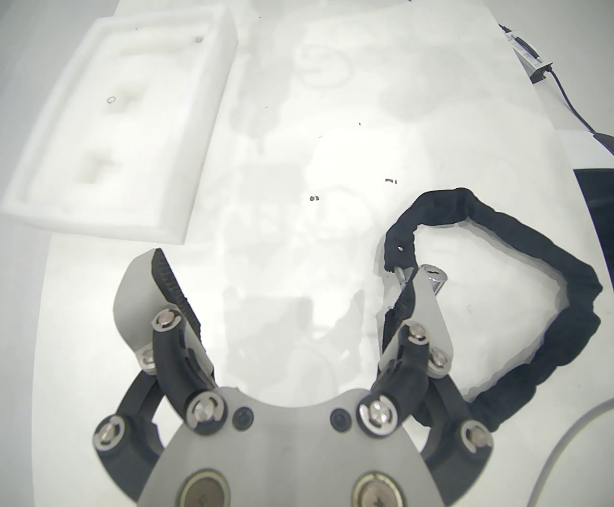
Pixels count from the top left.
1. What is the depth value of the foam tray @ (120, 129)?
23.9 cm.
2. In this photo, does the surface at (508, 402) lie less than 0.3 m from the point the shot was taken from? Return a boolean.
True
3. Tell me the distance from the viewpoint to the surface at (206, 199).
24.6 cm.
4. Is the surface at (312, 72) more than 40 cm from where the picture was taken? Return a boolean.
False
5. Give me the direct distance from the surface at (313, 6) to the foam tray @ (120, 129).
32.3 cm.
